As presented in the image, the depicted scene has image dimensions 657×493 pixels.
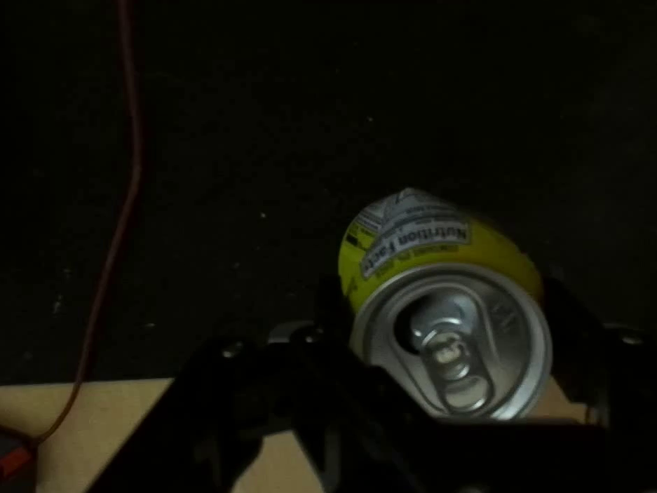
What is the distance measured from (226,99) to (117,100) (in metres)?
0.053

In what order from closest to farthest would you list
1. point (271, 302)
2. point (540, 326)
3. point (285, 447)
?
point (540, 326) < point (271, 302) < point (285, 447)

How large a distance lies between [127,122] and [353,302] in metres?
0.176

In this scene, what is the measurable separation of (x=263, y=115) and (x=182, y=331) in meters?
0.131

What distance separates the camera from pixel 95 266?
28.3cm

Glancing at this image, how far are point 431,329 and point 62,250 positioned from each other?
0.217m

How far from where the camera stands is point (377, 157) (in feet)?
0.909

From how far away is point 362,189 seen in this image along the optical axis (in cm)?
28.1

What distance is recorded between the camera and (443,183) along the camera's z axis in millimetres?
282

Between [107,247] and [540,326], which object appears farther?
[107,247]

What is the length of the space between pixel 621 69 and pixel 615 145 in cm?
4.0

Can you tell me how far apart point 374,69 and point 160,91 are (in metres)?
0.109

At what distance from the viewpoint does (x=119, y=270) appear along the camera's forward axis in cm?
28.4

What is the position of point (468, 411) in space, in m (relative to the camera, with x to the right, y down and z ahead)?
(0.041, 0.049, 0.150)

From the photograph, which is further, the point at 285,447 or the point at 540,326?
the point at 285,447

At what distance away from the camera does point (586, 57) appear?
10.68 inches

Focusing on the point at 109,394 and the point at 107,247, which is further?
the point at 109,394

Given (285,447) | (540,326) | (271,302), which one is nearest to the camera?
(540,326)

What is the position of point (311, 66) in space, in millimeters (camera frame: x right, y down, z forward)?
(-8, -92, 264)

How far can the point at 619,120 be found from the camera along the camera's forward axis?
278 millimetres

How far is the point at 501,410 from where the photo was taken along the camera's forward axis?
0.484 feet

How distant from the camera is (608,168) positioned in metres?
0.284

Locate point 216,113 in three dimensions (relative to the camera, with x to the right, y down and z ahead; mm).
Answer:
(-57, -68, 266)
